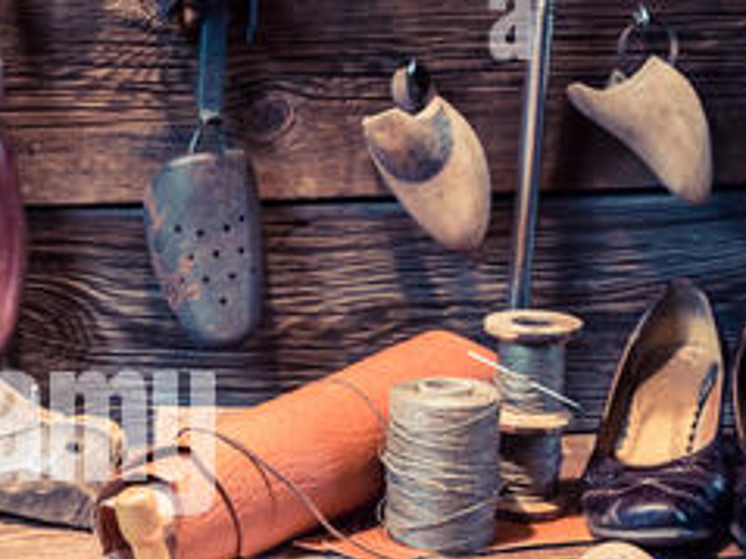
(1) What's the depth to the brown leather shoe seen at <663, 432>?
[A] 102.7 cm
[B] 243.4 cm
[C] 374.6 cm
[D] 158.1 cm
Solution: D
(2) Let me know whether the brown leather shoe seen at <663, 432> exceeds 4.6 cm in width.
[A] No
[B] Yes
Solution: B
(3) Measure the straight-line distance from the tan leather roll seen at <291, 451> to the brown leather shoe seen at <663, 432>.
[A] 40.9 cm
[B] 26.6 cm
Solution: B
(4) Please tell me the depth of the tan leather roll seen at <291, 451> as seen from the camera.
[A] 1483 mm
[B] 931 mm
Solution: A
